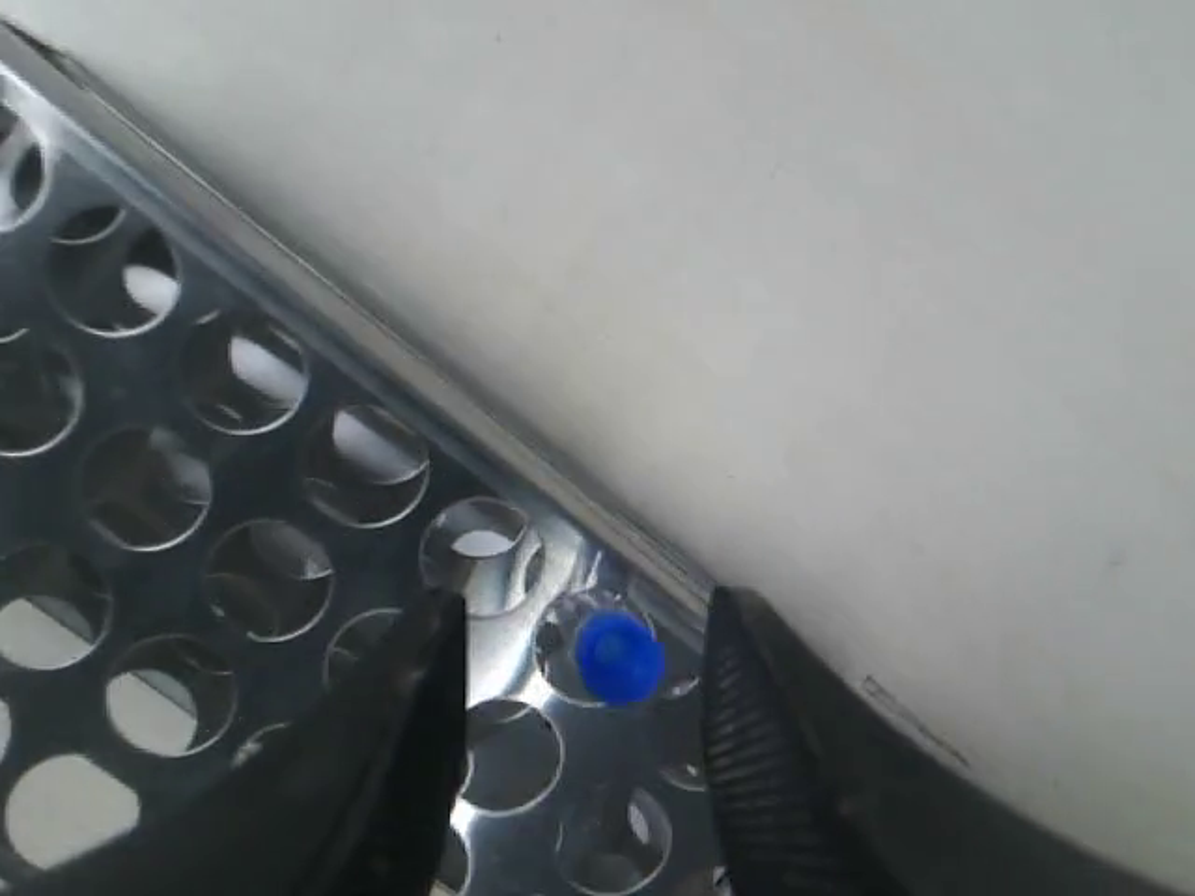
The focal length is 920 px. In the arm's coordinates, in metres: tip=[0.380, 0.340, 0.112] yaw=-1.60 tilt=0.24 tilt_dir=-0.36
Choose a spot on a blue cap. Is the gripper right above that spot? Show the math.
Blue cap: at (617, 652)
Going straight down, the gripper lands at: (582, 615)
Offset right in the picture ~ 0.004 m
Offset up in the picture ~ -0.004 m
Picture right, in the arm's axes = (cos(yaw), sin(yaw)) = (cos(-1.60), sin(-1.60)) = (-0.029, -1.000)
Picture up, in the arm's axes = (-sin(yaw), cos(yaw)) = (1.000, -0.029)
Move = offset right * picture right + offset up * picture up = 0.004 * (-0.029, -1.000) + (-0.004) * (1.000, -0.029) = (-0.004, -0.004) m
New position = tip + move = (0.380, 0.340) + (-0.004, -0.004) = (0.376, 0.336) m
Length of the move = sqrt((-0.004)**2 + (-0.004)**2) = 0.006 m
Lined up (within 0.02 m)? 0.006 < 0.02, so yes
